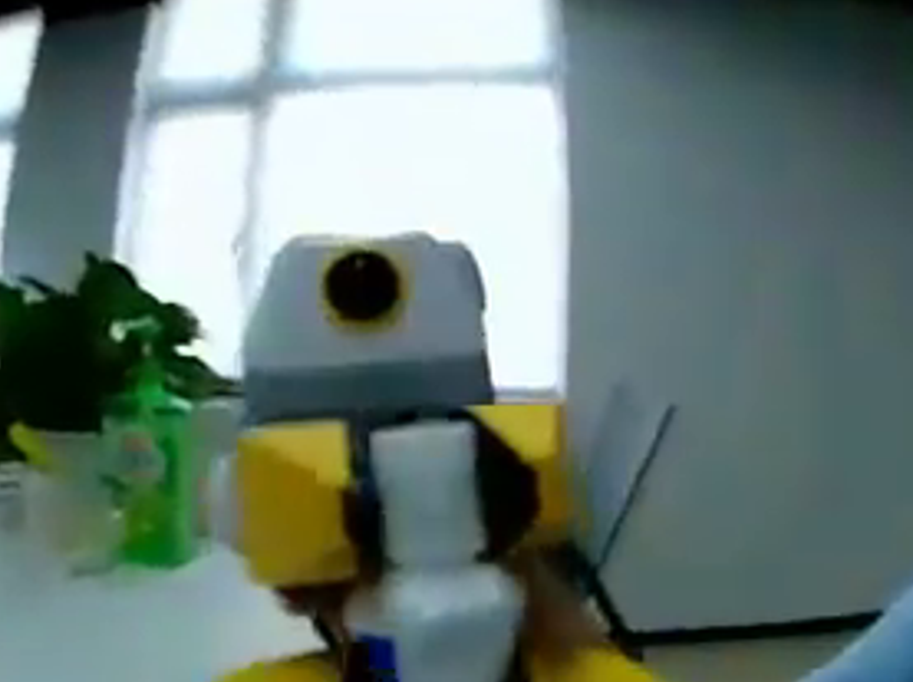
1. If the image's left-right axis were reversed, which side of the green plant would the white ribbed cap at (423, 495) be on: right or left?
Left.
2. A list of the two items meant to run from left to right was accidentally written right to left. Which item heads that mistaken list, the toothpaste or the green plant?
The toothpaste.
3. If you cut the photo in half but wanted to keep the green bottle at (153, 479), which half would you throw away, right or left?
Right.
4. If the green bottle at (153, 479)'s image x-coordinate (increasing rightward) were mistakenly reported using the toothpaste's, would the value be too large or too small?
Too large.
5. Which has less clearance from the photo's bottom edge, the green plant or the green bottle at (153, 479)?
The green bottle.
